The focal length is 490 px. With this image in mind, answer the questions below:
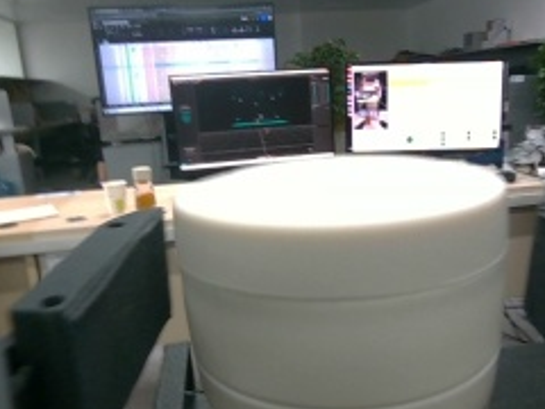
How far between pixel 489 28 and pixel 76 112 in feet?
14.081

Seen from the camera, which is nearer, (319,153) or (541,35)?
(319,153)

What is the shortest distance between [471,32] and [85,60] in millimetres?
3965

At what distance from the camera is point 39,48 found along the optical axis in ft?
16.698

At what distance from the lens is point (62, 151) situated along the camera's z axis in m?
5.225

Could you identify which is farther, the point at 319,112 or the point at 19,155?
the point at 19,155

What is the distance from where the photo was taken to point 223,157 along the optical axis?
5.396 feet

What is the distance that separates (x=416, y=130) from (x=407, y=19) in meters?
4.351

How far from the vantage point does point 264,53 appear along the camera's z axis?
3702 millimetres

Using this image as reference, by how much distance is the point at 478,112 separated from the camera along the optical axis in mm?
1600

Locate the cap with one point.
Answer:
[341,269]

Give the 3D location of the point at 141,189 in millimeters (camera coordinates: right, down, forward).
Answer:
(-405, -46, 1570)

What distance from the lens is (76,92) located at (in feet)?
16.973

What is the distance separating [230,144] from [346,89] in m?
0.425

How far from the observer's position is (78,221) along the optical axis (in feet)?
4.527

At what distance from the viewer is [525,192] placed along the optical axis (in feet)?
4.537

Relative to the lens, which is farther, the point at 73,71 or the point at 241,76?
the point at 73,71

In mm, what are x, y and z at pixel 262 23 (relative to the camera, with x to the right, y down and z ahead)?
(-70, -1347, 3663)
